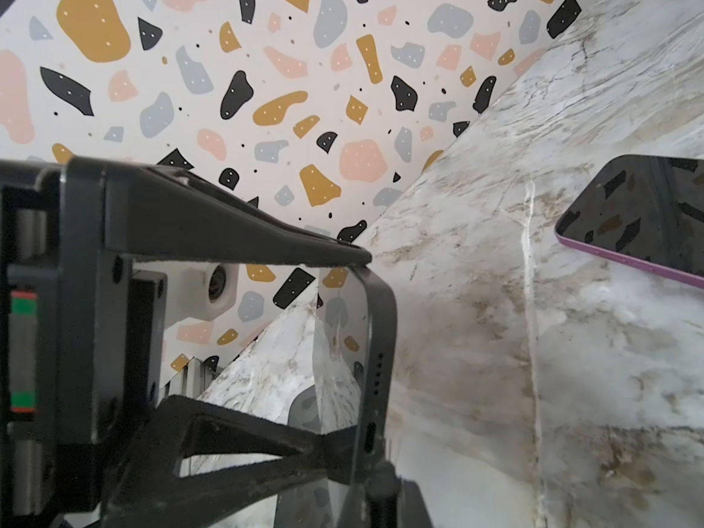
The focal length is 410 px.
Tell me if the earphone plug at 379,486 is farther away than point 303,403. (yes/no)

no

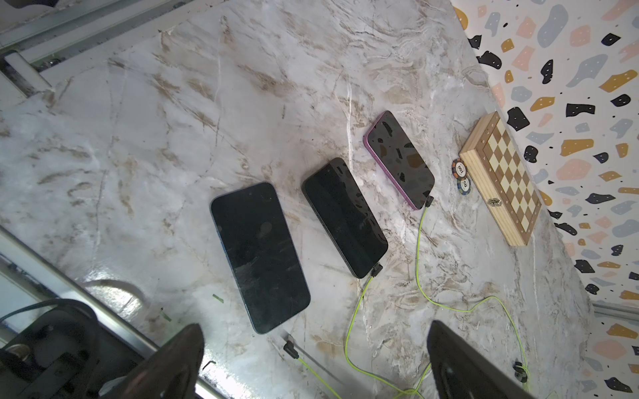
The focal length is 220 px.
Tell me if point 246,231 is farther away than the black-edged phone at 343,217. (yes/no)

no

